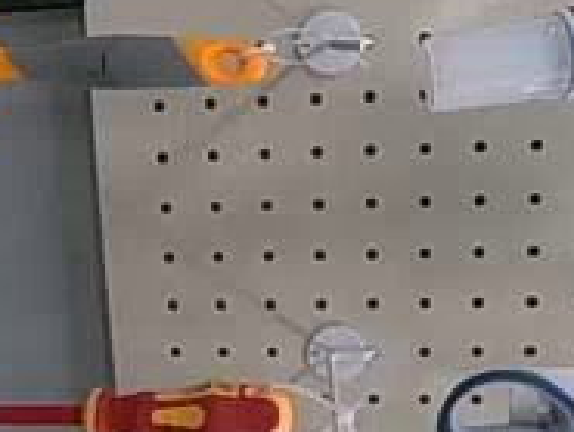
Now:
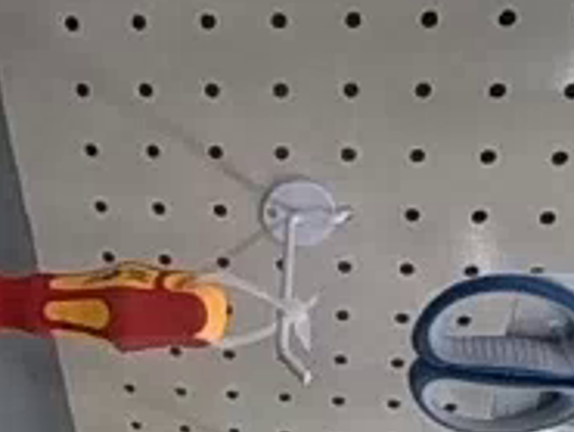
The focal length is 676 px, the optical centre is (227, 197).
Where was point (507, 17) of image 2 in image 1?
[480, 199]
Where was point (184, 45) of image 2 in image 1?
[249, 222]
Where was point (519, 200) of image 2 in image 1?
[506, 337]
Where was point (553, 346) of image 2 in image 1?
[544, 429]
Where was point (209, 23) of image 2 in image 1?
[268, 206]
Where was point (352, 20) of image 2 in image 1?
[370, 203]
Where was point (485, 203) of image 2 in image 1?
[480, 340]
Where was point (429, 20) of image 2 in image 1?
[425, 202]
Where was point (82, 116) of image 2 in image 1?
[167, 278]
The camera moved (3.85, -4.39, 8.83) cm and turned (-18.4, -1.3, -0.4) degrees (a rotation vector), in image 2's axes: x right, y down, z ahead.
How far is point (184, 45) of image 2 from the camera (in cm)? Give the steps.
Same point in image 1: (249, 222)
Lens distortion: small
Without the rotation = (249, 222) rotated by (18.4, 1.3, 0.4) degrees = (266, 0)
Disparity in x = 266 - 184 = 82 px
Pixels from centre = 266 - 227 = 39 px
Depth = (focal length * move right - pixels from centre * move ahead) / disparity = (676 * 3.85 - 39 * 8.83) / 82 = (2602.6 - 344.37) / 82 = 2258.23 / 82 = 27.5 cm
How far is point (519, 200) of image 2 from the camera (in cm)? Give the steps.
Same point in image 1: (506, 337)
Lens distortion: small
Without the rotation = (506, 337) rotated by (18.4, 1.3, 0.4) degrees = (520, 120)
Disparity in y = 120 - 200 = -80 px
Pixels from centre = 120 - 197 = -77 px
Depth = (focal length * move down - pixels from centre * move ahead) / disparity = (676 * (-4.39) - (-77) * 8.83) / (-80) = (-2967.64 - (-679.91)) / (-80) = -2287.73 / (-80) = 28.6 cm
